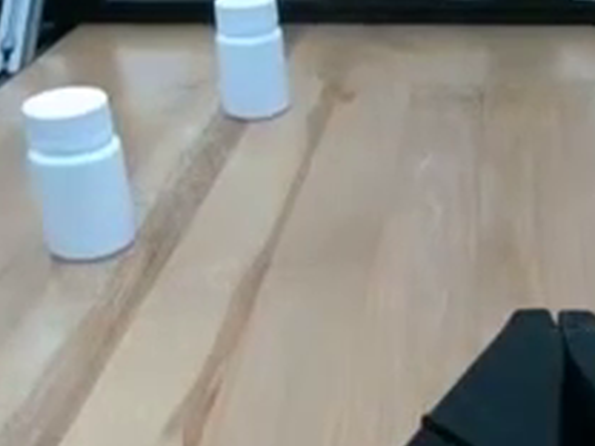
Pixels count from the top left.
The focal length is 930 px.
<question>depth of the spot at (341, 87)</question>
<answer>~616 millimetres.</answer>
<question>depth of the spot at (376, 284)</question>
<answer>~405 millimetres.</answer>
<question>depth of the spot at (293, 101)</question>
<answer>~597 millimetres.</answer>
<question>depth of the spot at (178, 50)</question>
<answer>~704 millimetres.</answer>
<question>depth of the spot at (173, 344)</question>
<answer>~383 millimetres.</answer>
